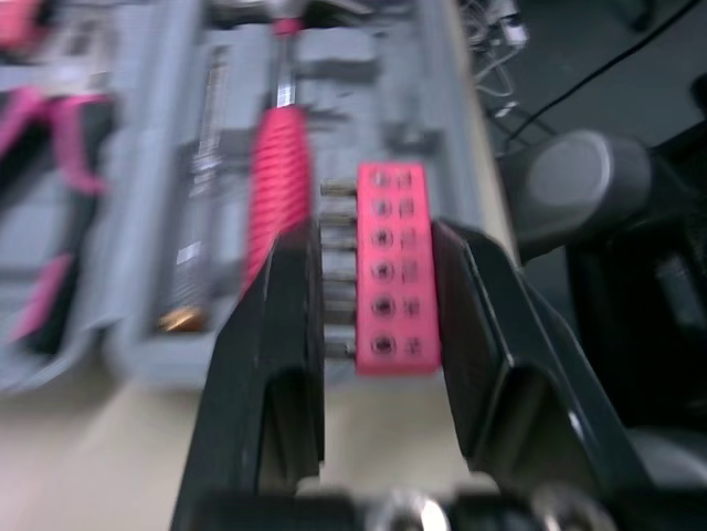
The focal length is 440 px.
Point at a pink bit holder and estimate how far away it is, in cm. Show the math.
Position in the image: (396, 267)
Edges: (357, 268), (433, 268)
Size in pixels = 433 - 357 = 76 px
Physical size ≈ 1.5 cm
Distance = focal length × physical size / size in pixels = 440 × 1.5 / 76 = 8.7 cm
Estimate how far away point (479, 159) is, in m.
0.193
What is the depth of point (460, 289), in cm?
7.0
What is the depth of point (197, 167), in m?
0.181
